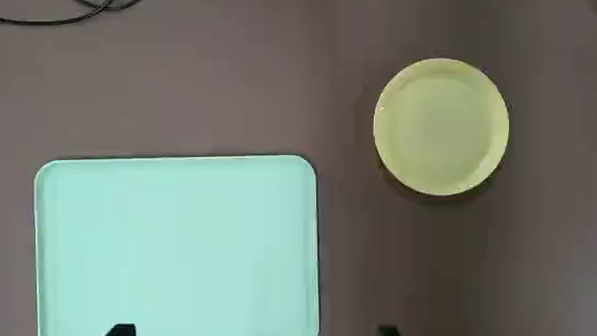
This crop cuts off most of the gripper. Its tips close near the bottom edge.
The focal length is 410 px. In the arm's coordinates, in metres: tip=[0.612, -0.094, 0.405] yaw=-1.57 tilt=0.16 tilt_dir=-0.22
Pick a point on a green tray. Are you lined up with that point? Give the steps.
Green tray: at (193, 250)
Spot straight below the gripper: (269, 244)
Gap right in the image ≈ -0.104 m
Gap up in the image ≈ -0.008 m
Image right, in the arm's axes = (cos(yaw), sin(yaw)) = (cos(-1.57), sin(-1.57)) = (0.001, -1.000)
Image up, in the arm's axes = (-sin(yaw), cos(yaw)) = (1.000, 0.001)
Move = gap right × image right + gap up × image up = -0.104 × (0.001, -1.000) + (-0.008) × (1.000, 0.001) = (-0.008, 0.104) m
Goal = tip + move = (0.612, -0.094) + (-0.008, 0.104) = (0.604, 0.010) m
Length of the move = √((-0.008)² + 0.104²) = 0.104 m
Lined up (within 0.02 m)? 0.104 ≥ 0.02, so no
